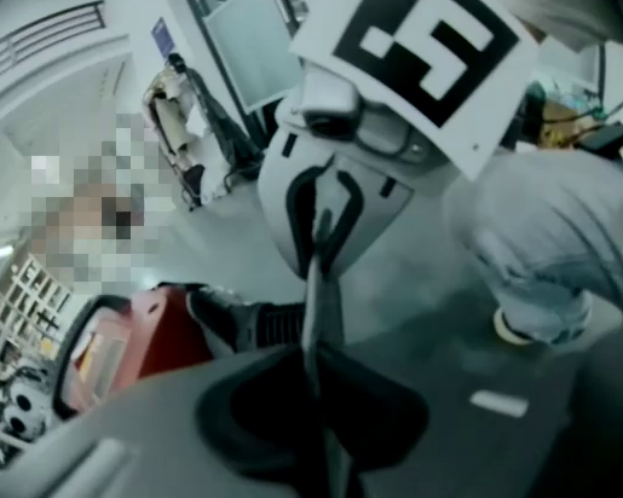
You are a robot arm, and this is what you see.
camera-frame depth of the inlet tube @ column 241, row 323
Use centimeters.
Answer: Approximately 14.4 cm.
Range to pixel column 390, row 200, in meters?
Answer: Close to 0.123 m.
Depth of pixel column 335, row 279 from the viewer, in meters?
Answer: Its depth is about 0.157 m.
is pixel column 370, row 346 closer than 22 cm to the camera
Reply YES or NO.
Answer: NO.
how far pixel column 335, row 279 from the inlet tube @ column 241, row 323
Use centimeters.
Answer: Looks like 9.1 cm.
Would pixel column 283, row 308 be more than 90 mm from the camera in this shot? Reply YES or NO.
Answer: YES.
